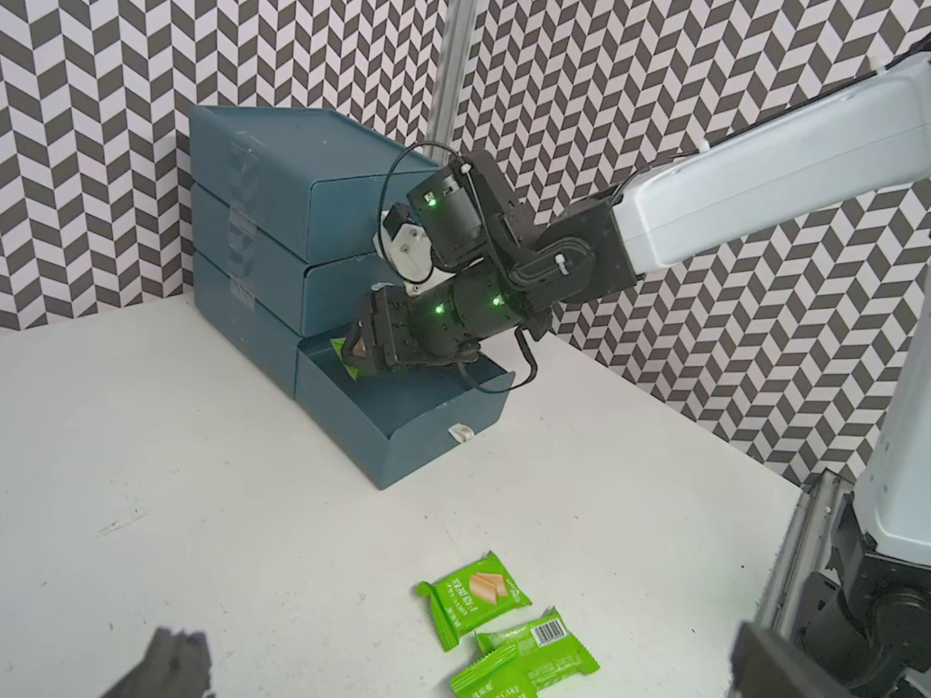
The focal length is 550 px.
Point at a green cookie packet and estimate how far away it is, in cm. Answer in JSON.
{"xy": [552, 650], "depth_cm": 41.2}
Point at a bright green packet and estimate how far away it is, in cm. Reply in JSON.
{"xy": [464, 601], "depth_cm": 42.6}
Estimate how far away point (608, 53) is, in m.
0.75
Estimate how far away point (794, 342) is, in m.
0.69
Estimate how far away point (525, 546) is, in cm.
49.6
